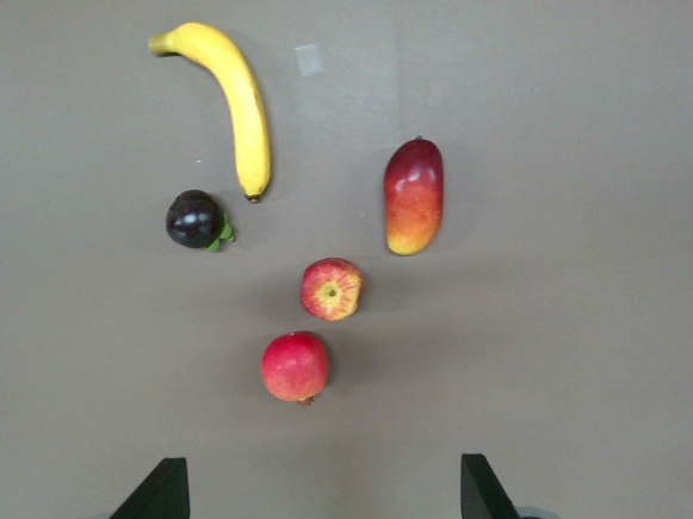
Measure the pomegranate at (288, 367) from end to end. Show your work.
Physical span ≈ 7.7 cm
Endpoints: (260, 367), (328, 367)
Span in the image = 328 - 260 = 68 px
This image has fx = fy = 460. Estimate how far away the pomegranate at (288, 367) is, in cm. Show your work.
Depth = focal length * physical span / span in the image = 460 * 7.7 / 68 = 52.1 cm
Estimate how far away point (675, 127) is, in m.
0.503
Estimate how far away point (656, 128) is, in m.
0.503
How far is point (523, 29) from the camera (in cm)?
47.9
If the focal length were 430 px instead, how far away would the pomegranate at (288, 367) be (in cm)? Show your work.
Depth = focal length * physical span / span in the image = 430 * 7.7 / 68 = 48.7 cm
